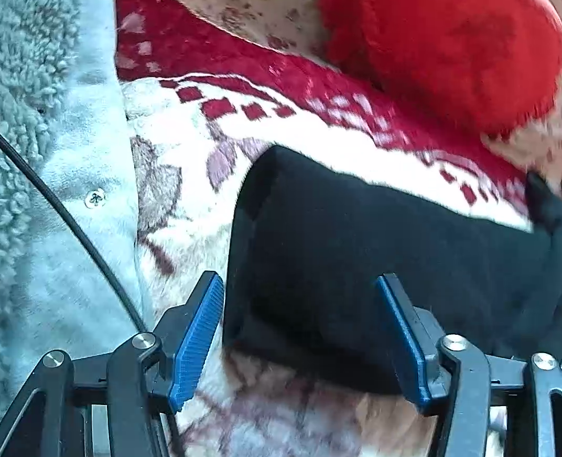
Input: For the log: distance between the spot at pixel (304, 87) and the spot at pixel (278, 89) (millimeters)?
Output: 28 mm
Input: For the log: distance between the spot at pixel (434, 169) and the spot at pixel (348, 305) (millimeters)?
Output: 218 mm
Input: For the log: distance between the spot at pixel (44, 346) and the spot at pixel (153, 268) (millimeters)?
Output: 77 mm
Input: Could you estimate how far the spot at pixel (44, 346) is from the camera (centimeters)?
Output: 11.8 cm
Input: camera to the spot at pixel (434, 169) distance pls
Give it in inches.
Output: 11.5 in
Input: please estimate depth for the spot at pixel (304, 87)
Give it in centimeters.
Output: 29.6 cm
